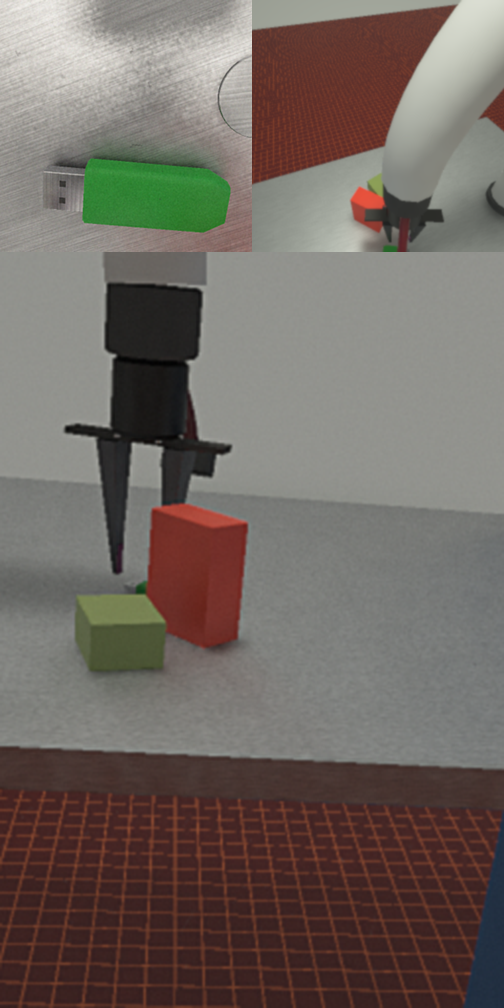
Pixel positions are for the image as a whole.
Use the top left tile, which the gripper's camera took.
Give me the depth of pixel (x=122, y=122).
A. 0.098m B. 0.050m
A
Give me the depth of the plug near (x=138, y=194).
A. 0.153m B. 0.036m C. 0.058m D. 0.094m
D
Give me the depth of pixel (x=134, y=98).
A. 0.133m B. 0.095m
B
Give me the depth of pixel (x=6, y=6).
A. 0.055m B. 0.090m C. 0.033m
B
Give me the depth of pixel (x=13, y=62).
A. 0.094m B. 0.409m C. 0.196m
A
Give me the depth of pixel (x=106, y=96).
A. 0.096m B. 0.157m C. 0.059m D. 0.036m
A
